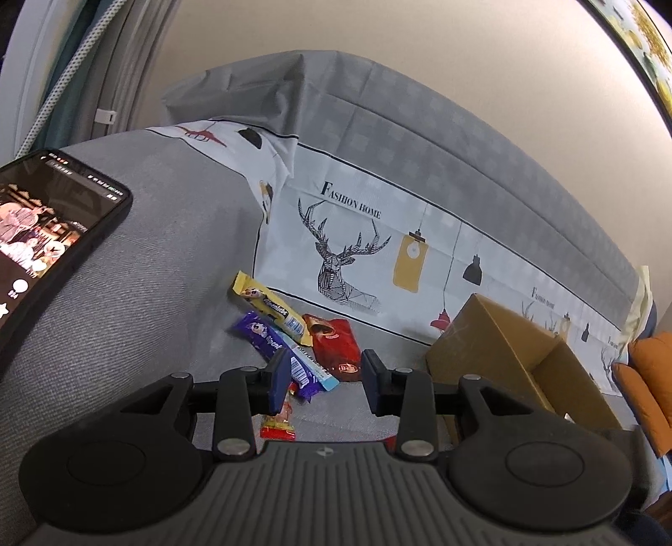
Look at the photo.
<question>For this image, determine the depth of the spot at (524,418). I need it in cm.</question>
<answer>6.3 centimeters</answer>
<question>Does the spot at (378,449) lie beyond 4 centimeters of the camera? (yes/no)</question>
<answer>Yes</answer>
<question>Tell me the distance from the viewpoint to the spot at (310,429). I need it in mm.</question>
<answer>279 millimeters</answer>
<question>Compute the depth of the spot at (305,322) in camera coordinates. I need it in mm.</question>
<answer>416 millimeters</answer>
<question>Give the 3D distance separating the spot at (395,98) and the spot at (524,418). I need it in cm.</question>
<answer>66.2 centimeters</answer>
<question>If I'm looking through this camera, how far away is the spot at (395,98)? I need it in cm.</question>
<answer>56.7 centimeters</answer>
